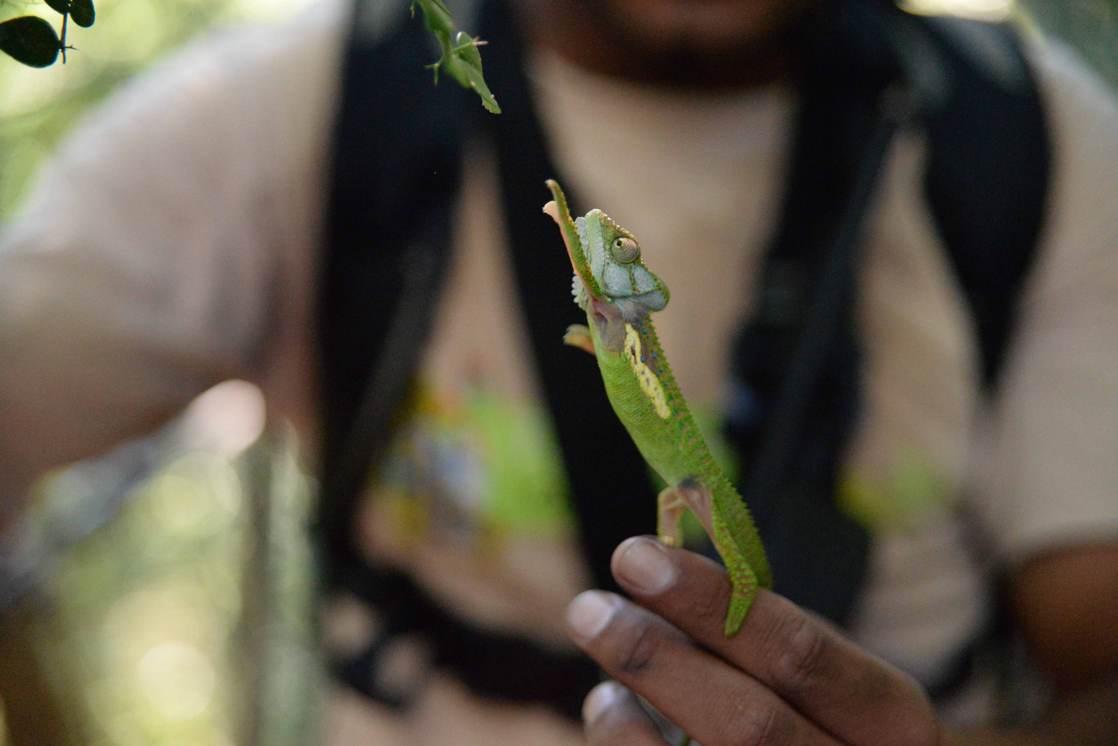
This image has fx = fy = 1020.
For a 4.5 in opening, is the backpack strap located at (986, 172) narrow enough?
yes

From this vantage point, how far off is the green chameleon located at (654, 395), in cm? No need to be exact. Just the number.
22

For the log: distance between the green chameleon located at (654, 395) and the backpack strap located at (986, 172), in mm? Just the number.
324

